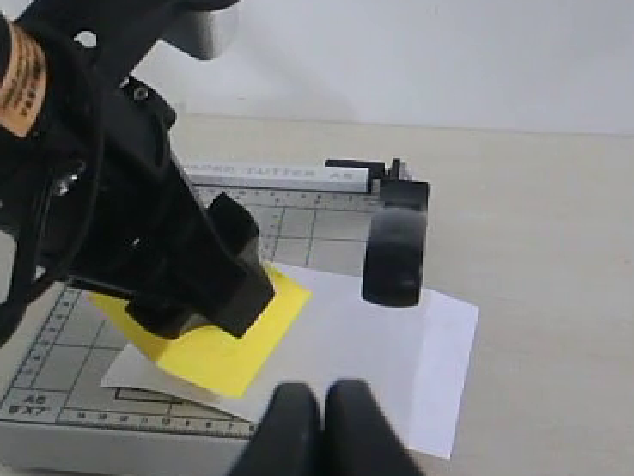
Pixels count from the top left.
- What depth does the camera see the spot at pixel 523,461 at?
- 429 mm
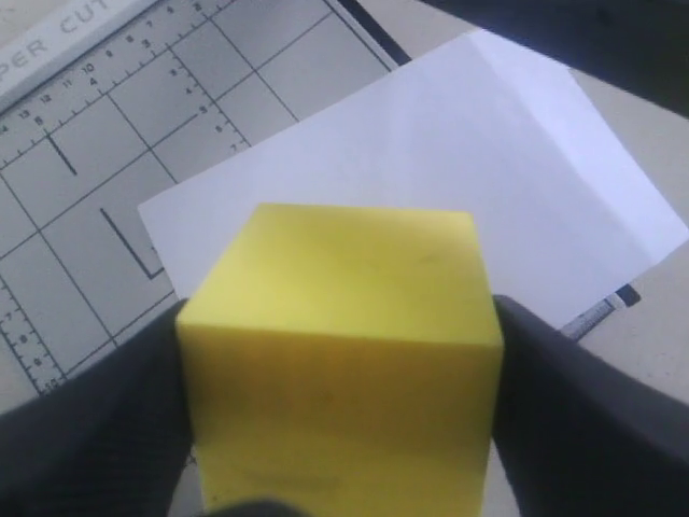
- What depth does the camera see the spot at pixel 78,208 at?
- 199 mm
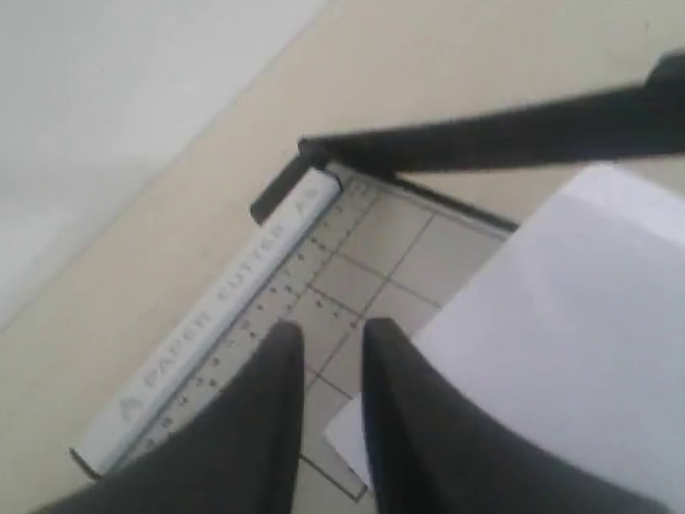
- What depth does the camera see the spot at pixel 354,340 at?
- 258 mm
